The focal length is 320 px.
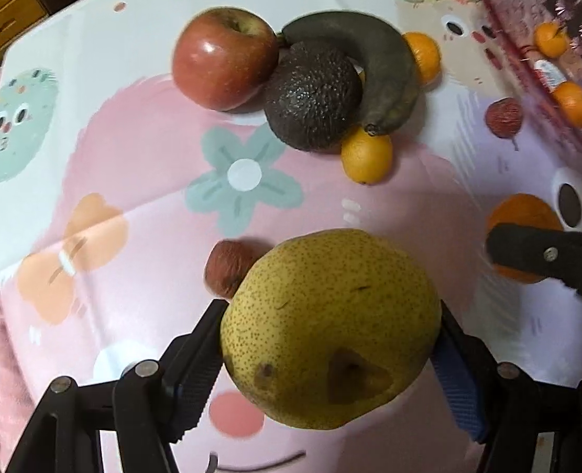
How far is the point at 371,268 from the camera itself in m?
0.085

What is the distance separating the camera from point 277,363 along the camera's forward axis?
79 mm

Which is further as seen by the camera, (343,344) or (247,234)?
(247,234)

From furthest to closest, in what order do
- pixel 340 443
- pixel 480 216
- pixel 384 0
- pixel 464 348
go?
pixel 384 0 > pixel 480 216 > pixel 340 443 > pixel 464 348

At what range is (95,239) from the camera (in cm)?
18.7

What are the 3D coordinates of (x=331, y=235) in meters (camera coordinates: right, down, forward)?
(0.012, 0.000, 0.096)

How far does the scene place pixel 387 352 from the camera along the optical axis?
0.268 feet

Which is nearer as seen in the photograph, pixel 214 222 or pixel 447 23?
pixel 214 222

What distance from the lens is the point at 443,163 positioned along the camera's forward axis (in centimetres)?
20.2

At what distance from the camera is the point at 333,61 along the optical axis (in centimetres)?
15.1

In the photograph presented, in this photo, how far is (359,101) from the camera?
15.4 centimetres

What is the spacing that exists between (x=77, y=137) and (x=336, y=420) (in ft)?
0.793

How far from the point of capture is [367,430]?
0.175 m

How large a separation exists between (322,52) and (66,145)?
19.5 cm

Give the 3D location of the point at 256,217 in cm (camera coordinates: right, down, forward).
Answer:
(-2.0, -1.1, 19.2)

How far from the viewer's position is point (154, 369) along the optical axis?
7.6cm

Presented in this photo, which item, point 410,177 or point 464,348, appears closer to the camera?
point 464,348

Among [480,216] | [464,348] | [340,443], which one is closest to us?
[464,348]

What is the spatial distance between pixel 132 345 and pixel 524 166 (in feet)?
1.031

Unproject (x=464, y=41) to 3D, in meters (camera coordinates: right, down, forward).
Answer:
(0.154, -0.177, 0.223)

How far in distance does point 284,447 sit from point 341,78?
21.6 cm

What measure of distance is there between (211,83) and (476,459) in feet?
1.032

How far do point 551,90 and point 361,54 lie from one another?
226 millimetres
